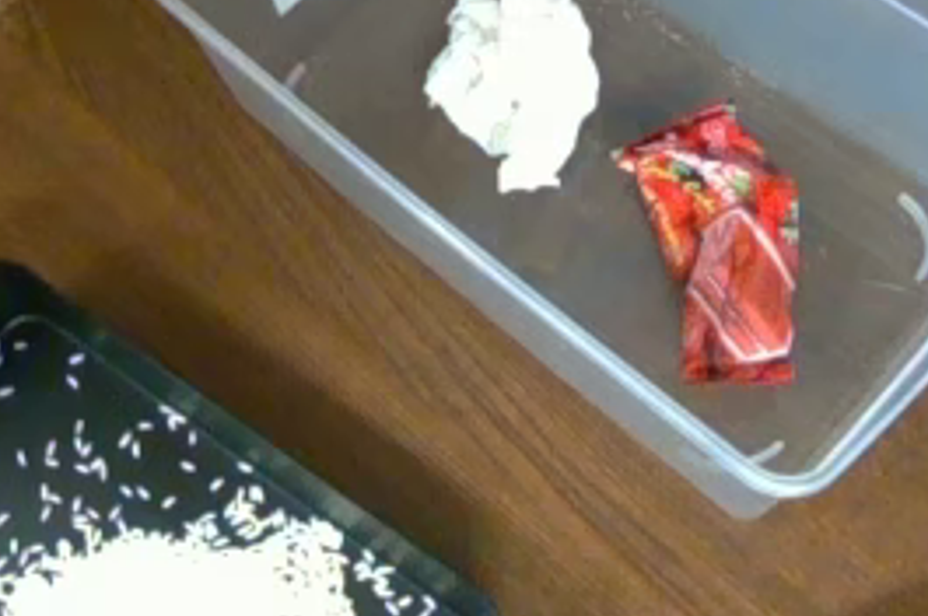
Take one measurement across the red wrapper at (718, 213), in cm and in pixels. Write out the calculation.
True size: about 11.1 cm
Edge pixels: (689, 117), (771, 381)
Size in pixels = sqrt((771 - 689)^2 + (381 - 117)^2) = 276 px
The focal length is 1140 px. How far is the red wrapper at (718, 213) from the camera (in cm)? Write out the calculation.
Depth = focal length * true size / size in pixels = 1140 * 11.1 / 276 = 45.8 cm
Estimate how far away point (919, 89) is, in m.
0.434
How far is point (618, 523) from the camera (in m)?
0.425
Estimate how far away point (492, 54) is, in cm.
49.1
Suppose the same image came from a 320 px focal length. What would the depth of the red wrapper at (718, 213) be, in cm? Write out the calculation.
Depth = focal length * true size / size in pixels = 320 * 11.1 / 276 = 12.9 cm
